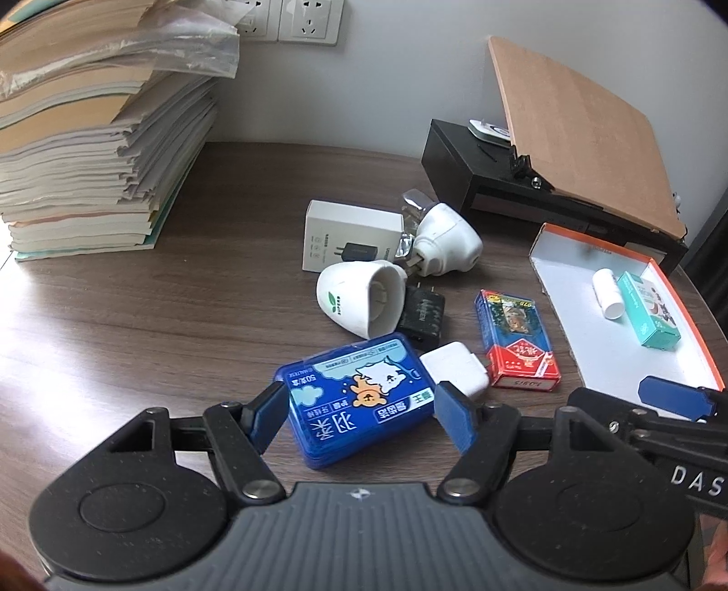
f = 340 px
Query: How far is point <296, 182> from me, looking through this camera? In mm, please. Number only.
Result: 390
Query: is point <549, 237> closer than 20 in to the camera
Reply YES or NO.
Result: YES
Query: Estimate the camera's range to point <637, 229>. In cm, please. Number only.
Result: 35.8
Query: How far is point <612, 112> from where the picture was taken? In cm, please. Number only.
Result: 37.5
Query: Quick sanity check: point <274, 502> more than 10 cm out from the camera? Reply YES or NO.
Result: NO
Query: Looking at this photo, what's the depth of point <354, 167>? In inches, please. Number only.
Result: 17.3
